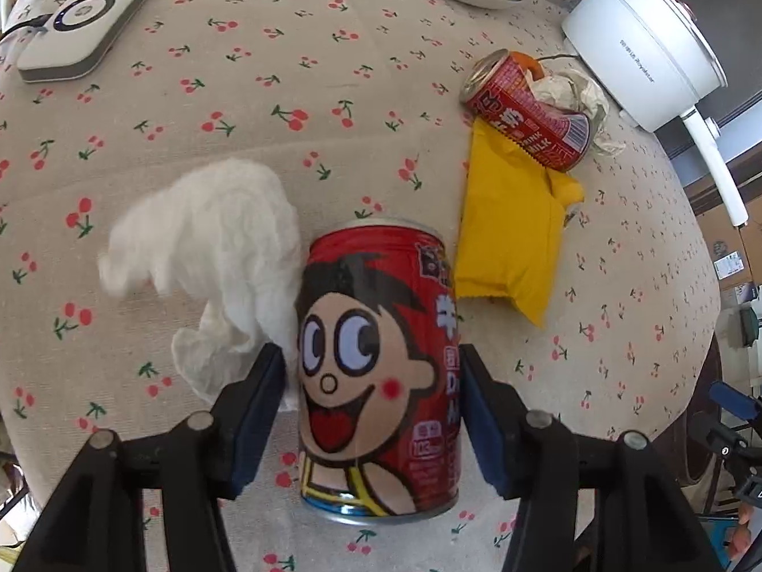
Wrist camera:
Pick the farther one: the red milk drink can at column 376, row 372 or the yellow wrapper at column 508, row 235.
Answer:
the yellow wrapper
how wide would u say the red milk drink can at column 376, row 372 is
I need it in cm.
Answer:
4.7 centimetres
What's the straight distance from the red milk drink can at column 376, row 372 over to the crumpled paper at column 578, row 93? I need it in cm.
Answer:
27.3 centimetres
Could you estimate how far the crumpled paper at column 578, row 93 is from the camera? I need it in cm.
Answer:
22.4 centimetres
